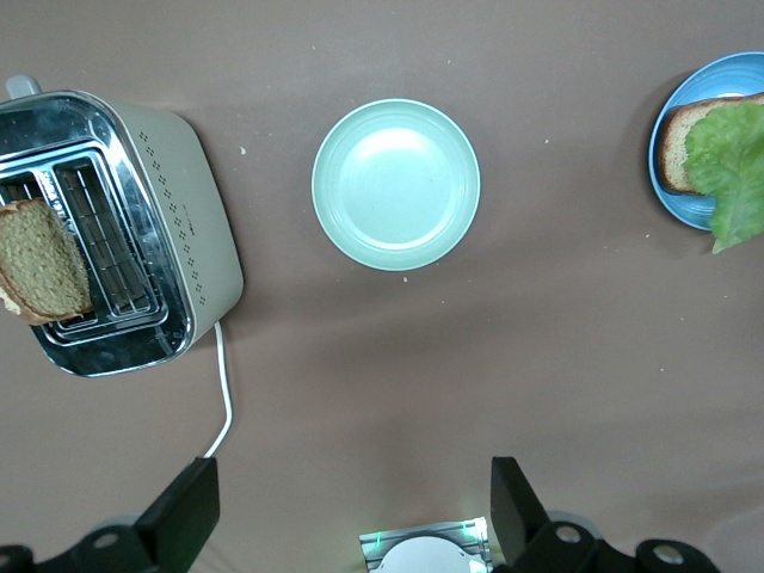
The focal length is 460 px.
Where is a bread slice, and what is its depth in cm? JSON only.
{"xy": [43, 275], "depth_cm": 39.5}
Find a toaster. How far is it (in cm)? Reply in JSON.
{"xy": [121, 170], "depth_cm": 38.6}
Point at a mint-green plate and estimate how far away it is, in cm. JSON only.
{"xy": [396, 173], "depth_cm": 55.8}
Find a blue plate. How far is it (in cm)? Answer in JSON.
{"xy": [735, 74], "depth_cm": 53.1}
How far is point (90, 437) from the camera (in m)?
0.666
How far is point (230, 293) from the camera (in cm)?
54.2
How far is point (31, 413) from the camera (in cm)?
65.5
